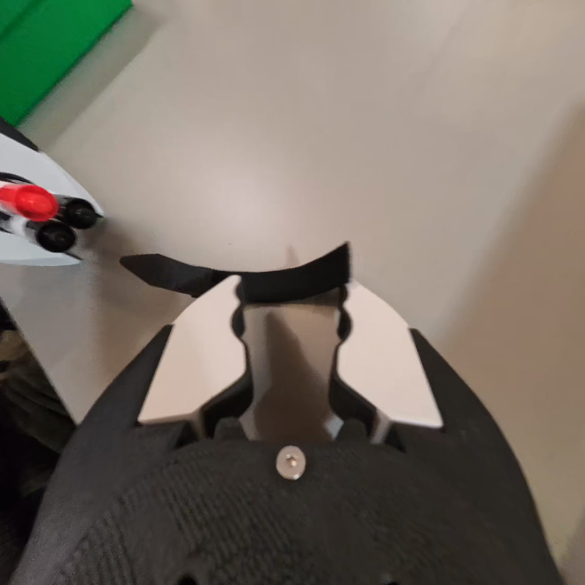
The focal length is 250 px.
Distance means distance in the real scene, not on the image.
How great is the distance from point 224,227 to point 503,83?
0.685ft

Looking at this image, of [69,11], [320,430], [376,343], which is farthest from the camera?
[69,11]

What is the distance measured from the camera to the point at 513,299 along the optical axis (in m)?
0.126

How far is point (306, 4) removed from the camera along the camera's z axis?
8.99 inches

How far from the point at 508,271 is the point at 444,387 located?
10.0 cm

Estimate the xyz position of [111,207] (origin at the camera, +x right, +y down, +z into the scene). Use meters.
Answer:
(-0.167, -0.078, 0.226)

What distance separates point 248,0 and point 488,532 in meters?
0.410

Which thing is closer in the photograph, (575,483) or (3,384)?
(575,483)

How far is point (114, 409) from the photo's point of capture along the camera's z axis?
0.063m

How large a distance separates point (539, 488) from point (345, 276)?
0.123m

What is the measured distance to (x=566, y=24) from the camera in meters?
0.157

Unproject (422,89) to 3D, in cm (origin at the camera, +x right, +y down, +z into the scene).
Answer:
(9.2, -14.3, 17.3)

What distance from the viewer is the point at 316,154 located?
0.598ft

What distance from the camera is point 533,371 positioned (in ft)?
0.383

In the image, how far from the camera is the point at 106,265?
0.209 meters

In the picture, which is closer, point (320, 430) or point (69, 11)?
point (320, 430)

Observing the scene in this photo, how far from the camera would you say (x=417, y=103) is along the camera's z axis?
171mm
